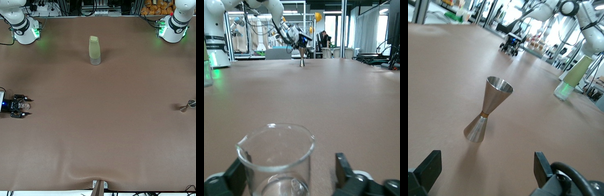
- What planar move lines the claw up with the upright steel jigger seen at (487, 108), no forward motion? A rough figure will do. Don't use digits.
- One centimetre left and four centimetres up.
- How far is the upright steel jigger seen at (487, 108) in front of your fingers, counting only the direction they point? A rough figure will do. Don't use digits.
- Eleven centimetres.
